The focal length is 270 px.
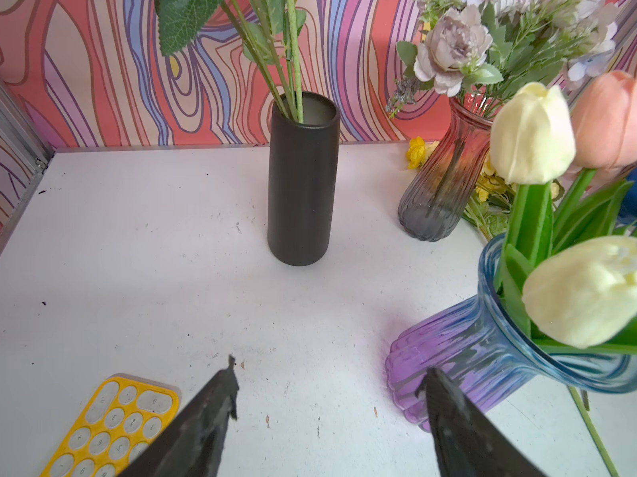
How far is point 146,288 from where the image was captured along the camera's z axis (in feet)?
1.202

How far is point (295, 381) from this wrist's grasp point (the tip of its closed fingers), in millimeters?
249

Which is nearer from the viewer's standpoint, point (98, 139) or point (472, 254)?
point (472, 254)

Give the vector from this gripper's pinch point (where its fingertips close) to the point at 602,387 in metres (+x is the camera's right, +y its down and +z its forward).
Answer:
(0.145, 0.024, 0.039)

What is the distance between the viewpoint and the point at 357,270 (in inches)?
16.46

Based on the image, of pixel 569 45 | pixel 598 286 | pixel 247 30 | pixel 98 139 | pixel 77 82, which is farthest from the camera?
pixel 98 139

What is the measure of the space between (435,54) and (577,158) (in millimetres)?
161

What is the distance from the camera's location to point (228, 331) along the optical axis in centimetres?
34.5

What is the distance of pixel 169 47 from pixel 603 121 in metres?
0.230

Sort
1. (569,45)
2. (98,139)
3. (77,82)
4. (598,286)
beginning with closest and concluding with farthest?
(598,286)
(569,45)
(77,82)
(98,139)

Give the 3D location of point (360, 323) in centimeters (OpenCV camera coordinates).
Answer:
(5.8, 10.9, 36.8)

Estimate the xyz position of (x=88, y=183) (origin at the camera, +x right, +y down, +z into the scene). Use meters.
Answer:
(-0.383, -0.086, 0.459)

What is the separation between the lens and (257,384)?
12.30 inches

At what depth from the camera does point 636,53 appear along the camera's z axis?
1.815 feet

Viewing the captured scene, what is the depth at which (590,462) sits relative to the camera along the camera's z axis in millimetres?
298

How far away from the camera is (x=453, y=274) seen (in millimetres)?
433

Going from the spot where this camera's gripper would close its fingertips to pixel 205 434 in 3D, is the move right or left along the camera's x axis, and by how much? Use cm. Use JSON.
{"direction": "left", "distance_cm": 3.6}

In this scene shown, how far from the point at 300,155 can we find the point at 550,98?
199mm

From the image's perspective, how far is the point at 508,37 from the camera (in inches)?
11.41

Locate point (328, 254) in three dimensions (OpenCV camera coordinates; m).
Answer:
(0.017, 0.024, 0.430)

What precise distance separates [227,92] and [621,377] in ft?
1.994

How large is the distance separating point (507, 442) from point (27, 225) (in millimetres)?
583

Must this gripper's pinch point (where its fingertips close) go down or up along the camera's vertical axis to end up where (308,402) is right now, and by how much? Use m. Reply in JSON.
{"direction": "down", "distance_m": 0.126}

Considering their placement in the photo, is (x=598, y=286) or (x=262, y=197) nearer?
(x=598, y=286)

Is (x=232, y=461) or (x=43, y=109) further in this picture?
(x=43, y=109)

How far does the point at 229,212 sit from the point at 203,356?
21.7cm

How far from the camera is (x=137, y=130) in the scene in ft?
1.742
